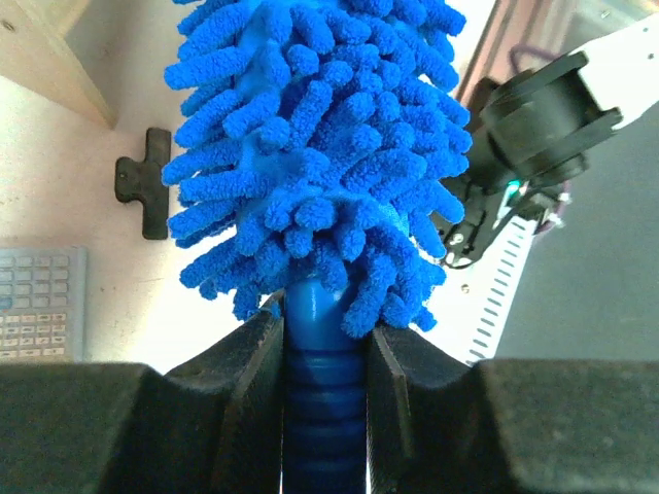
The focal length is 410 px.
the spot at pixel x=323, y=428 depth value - 10 cm
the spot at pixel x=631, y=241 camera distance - 46 cm
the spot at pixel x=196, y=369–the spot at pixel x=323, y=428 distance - 4 cm
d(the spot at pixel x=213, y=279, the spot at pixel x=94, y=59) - 36 cm
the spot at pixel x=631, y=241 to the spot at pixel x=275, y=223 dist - 50 cm
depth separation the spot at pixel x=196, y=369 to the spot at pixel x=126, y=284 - 27 cm
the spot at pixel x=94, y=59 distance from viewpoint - 37 cm
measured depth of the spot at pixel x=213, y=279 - 12 cm
